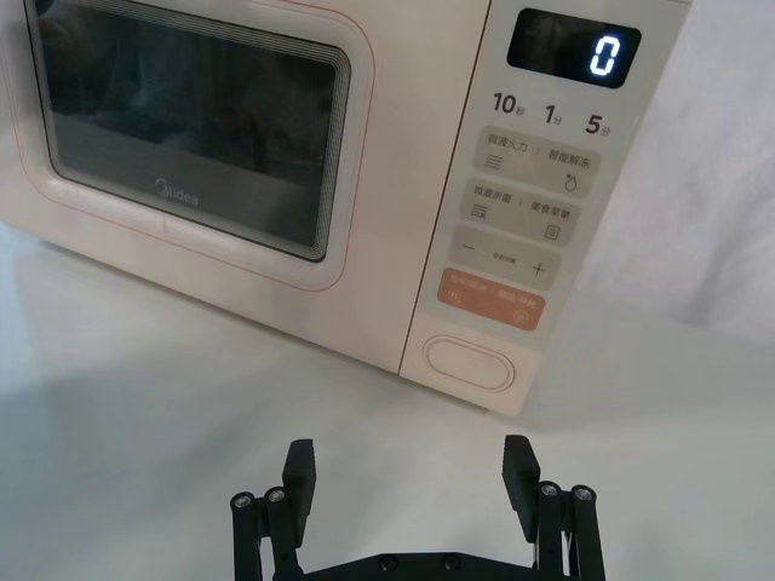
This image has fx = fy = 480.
### What is the maximum extent of the button at (x=453, y=357)? Round it.
6 centimetres

